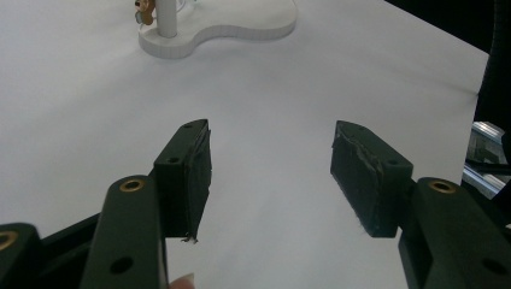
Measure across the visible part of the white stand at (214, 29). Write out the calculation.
True size ≈ 19.3 cm
Edge pixels: (140, 29), (292, 29)
Apparent size = 292 − 140 = 152 px
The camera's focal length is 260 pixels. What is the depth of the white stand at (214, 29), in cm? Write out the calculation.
Distance from the camera = focal length × true size / apparent size = 260 × 19.3 / 152 = 33.0 cm
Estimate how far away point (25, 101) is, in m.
0.209
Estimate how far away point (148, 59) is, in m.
0.269
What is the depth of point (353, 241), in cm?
20.2
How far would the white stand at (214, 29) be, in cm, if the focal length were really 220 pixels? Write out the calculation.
Distance from the camera = focal length × true size / apparent size = 220 × 19.3 / 152 = 27.9 cm
